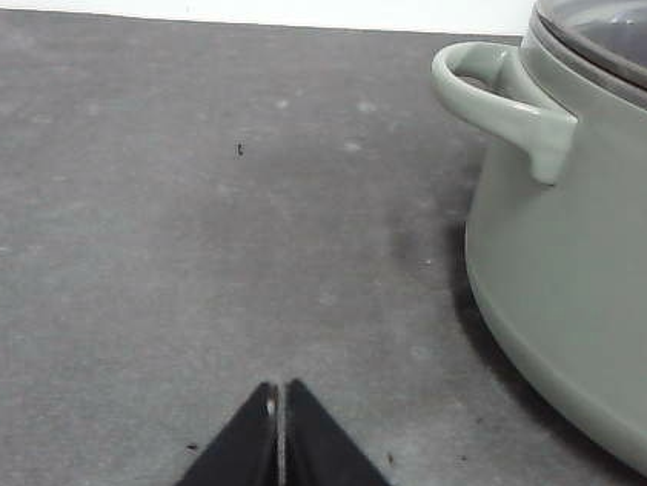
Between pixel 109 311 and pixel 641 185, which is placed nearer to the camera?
pixel 641 185

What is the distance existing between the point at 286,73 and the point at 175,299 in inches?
12.66

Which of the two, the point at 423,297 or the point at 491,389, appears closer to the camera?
the point at 491,389

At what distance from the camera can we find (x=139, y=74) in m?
0.570

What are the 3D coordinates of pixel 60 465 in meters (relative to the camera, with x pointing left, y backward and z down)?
(0.094, -0.247, 0.079)

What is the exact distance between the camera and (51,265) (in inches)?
13.56

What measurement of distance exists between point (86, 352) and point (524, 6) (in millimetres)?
599

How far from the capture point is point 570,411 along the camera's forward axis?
25.7 cm

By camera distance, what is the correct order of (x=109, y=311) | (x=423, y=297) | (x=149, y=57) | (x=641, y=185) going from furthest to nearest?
(x=149, y=57) > (x=423, y=297) > (x=109, y=311) > (x=641, y=185)

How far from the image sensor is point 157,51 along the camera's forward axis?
622mm

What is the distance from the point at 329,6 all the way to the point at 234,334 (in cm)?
48.9

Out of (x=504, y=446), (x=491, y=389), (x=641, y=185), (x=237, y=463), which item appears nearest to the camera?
(x=237, y=463)

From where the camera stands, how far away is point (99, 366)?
289 millimetres

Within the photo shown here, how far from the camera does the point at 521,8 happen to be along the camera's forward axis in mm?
724

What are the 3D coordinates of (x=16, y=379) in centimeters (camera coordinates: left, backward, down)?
(12.4, -27.9, 5.5)

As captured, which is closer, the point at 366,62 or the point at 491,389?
the point at 491,389

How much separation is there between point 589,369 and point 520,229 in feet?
0.175

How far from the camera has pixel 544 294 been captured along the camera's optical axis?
0.822 feet

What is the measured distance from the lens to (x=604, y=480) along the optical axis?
0.863 feet

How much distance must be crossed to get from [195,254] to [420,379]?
13.6 centimetres

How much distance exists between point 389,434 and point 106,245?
0.182 m

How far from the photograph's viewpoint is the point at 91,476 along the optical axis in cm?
24.5

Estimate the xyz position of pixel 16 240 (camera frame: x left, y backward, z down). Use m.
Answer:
(0.161, -0.359, -0.001)
